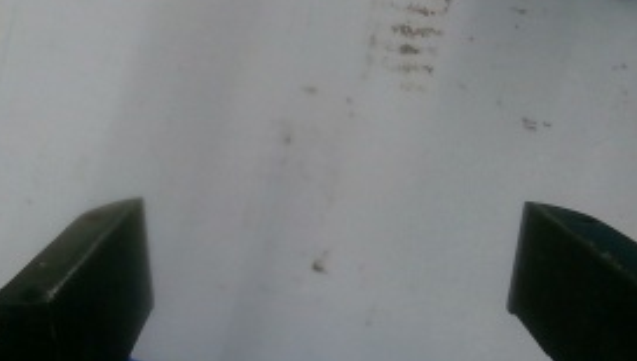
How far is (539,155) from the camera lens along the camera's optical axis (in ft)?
0.977

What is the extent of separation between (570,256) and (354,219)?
0.683ft

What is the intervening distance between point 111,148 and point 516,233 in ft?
0.794

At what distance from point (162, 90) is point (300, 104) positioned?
8.4 centimetres

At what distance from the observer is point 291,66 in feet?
0.994

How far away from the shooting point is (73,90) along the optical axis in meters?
0.304

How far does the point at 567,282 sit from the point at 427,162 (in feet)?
0.693

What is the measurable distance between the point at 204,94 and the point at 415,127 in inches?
4.91

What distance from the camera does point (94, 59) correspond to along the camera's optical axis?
30.5 cm

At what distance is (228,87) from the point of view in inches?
11.91

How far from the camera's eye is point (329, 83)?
0.302 meters

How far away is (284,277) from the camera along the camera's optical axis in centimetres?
29.3

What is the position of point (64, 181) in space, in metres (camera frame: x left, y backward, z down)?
(0.155, -0.299, 0.001)

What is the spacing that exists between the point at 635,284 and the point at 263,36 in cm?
26.3

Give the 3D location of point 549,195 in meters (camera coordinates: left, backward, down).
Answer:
(-0.129, -0.296, 0.009)

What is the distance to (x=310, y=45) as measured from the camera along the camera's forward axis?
30.4 cm

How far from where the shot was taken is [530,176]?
297 millimetres

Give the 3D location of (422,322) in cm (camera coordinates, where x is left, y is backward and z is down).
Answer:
(-5.9, -29.0, 8.1)
